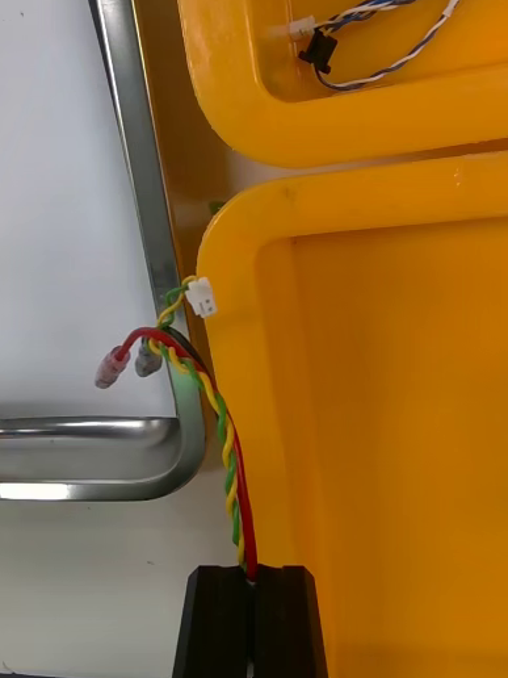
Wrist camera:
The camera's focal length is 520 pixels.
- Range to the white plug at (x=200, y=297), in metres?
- approximately 0.139 m
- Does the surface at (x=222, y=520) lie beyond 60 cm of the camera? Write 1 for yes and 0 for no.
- 0
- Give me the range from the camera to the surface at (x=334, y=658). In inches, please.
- approximately 10.8 in
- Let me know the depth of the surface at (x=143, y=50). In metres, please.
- approximately 0.158 m
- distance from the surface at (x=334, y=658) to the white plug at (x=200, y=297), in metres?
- approximately 0.233 m
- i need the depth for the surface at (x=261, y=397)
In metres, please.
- approximately 0.153 m
